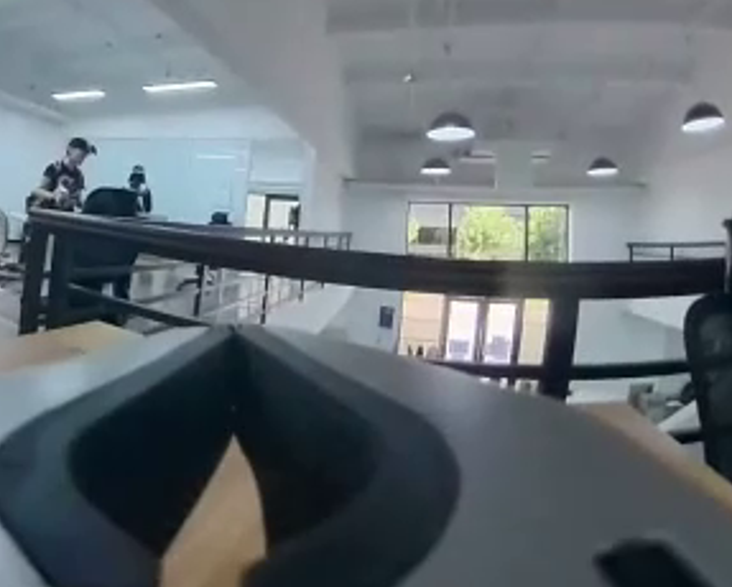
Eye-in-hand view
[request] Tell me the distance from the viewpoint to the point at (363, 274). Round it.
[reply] 89 cm
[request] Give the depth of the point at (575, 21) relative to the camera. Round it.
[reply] 362 cm
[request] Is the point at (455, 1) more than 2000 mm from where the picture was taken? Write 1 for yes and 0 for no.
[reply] 1
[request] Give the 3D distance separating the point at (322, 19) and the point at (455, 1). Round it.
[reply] 159 cm
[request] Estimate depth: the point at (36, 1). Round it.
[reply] 247 cm
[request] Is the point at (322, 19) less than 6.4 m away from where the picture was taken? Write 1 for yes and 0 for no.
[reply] 1
